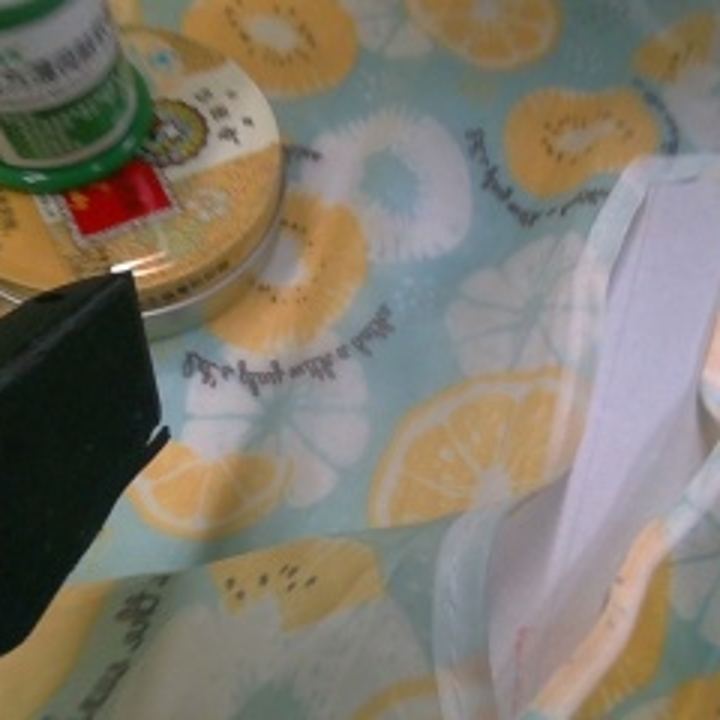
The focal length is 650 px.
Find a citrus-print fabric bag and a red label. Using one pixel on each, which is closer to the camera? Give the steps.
Citrus-print fabric bag: at (424, 340), depth ≈ 15.4 cm
Red label: at (127, 196), depth ≈ 13.1 cm
Comparison: 13.1 < 15.4
Answer: red label
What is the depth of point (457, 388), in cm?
15.0
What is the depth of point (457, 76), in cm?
18.7
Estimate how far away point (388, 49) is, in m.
0.19
